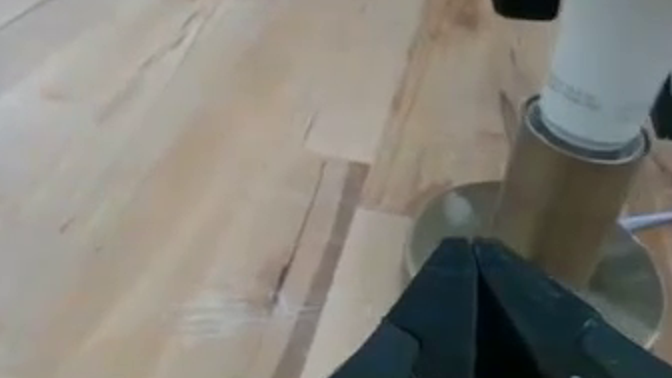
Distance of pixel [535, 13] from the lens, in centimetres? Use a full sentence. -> Pixel [535, 13] sits 33.0 centimetres from the camera.
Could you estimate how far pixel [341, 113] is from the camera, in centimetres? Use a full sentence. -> From the lens, pixel [341, 113] is about 33.0 centimetres away.
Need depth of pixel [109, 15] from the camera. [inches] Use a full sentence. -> In camera coordinates, pixel [109, 15] has a depth of 15.6 inches.
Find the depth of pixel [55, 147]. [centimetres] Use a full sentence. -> The camera is separated from pixel [55, 147] by 29.4 centimetres.
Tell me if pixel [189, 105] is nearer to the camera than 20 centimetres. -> No
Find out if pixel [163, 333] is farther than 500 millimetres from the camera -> No
